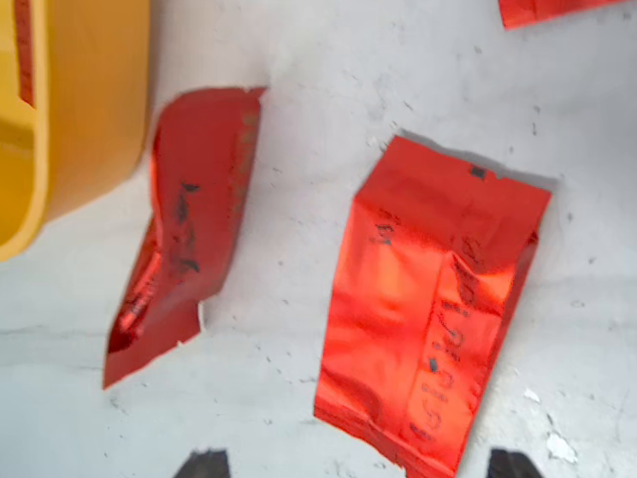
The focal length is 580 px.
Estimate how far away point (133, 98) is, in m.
0.238
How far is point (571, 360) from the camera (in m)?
0.168
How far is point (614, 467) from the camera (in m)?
0.163
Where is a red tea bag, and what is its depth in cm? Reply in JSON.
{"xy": [438, 254], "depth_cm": 17.0}
